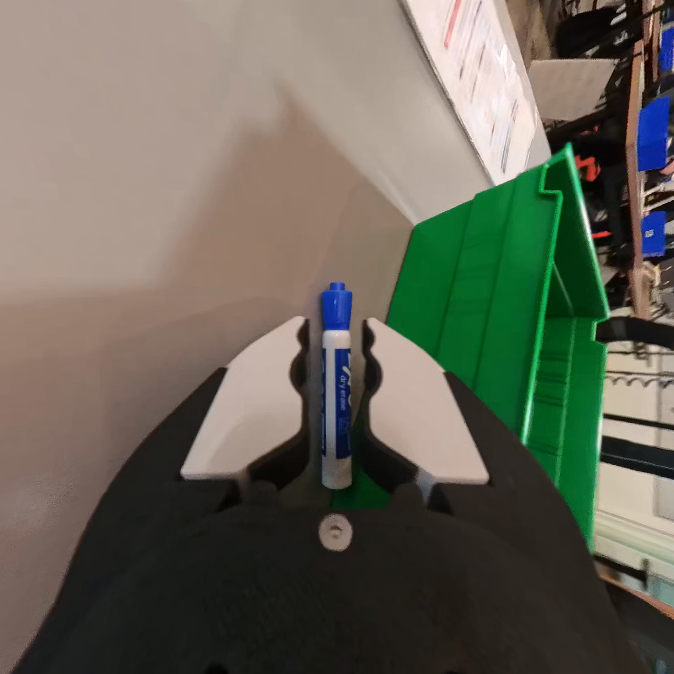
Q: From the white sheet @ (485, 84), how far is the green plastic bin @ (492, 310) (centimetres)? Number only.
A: 33.2
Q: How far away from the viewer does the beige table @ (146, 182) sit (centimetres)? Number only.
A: 11.5
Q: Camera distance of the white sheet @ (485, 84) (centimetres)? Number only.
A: 31.9
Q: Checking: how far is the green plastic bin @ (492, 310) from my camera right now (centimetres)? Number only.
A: 14.9
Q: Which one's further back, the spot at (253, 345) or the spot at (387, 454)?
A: spot at (253, 345)
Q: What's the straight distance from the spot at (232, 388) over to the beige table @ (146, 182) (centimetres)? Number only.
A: 9.5
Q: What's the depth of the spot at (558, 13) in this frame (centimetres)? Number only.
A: 309.2
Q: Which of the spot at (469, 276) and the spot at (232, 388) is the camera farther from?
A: spot at (469, 276)
